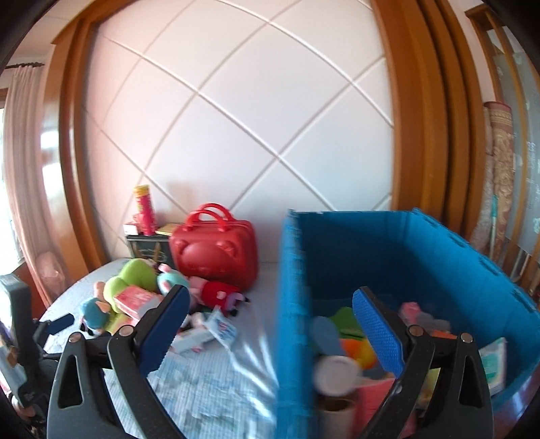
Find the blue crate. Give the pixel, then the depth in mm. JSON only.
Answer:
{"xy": [293, 287], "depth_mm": 253}

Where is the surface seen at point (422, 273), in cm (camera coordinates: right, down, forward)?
(42.4, 12.4, 45.3)

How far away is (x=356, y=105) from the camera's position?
633mm

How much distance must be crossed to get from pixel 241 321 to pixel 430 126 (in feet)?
2.975

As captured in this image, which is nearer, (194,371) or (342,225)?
(194,371)

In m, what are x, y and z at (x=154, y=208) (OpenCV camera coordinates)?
(-0.535, -0.094, 0.858)

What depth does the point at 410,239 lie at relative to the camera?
526mm

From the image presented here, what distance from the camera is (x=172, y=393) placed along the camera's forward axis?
1.093 ft

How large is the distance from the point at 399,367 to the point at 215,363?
514mm

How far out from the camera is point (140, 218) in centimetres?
77.2

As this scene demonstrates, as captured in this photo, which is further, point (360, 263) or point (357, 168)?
point (357, 168)

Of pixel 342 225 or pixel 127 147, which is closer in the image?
pixel 342 225

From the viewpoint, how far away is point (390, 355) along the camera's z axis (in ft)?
0.207

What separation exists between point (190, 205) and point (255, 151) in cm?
35.7

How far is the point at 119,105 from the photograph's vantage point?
2.215 feet

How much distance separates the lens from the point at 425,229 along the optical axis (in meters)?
0.452

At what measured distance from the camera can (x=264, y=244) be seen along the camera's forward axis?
0.874m

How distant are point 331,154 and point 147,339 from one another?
2.554ft
